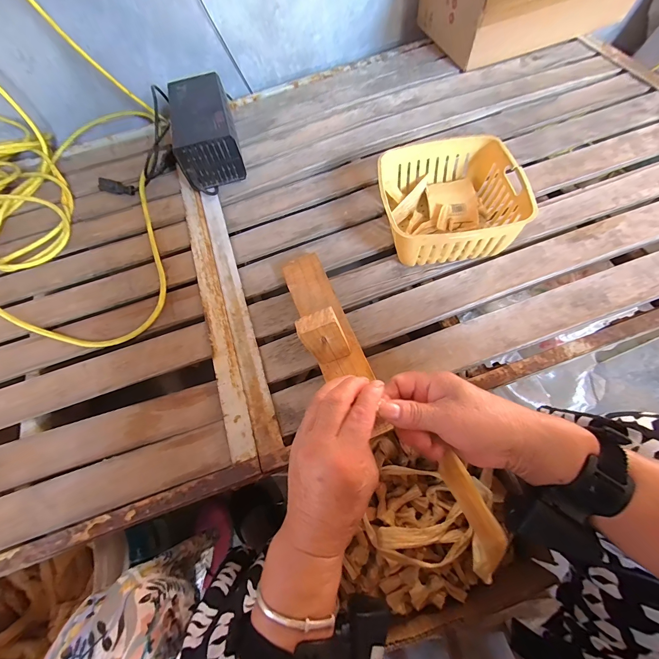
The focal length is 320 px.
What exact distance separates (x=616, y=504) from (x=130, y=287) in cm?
64.2

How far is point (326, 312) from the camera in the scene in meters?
0.33

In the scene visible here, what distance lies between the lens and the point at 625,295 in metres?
0.42

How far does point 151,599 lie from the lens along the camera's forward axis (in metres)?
0.31

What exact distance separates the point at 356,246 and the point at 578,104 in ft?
1.72

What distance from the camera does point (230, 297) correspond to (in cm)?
49.6

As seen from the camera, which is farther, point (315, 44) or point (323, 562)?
point (315, 44)

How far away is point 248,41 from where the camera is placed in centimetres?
69.4

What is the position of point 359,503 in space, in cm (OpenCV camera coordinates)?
(2.2, 12.9, 23.5)

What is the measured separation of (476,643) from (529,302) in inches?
24.03

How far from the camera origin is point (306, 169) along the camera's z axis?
0.60 metres

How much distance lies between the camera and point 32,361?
18.83 inches

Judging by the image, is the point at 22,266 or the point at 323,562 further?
the point at 22,266

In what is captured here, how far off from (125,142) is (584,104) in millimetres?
929

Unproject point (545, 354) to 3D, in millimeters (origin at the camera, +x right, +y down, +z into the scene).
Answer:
(274, 32, 402)

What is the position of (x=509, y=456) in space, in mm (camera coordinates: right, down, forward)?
(145, 102, 254)

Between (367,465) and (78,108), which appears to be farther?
(78,108)

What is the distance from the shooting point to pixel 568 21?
62.3 centimetres

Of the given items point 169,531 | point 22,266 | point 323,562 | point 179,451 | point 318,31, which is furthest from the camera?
point 318,31

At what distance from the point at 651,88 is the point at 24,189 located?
1.18 meters

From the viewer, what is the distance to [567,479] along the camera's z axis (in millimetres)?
245

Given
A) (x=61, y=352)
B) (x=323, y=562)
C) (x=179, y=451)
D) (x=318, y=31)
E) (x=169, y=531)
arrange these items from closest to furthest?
(x=323, y=562) < (x=179, y=451) < (x=61, y=352) < (x=169, y=531) < (x=318, y=31)

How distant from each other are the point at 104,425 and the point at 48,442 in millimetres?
72
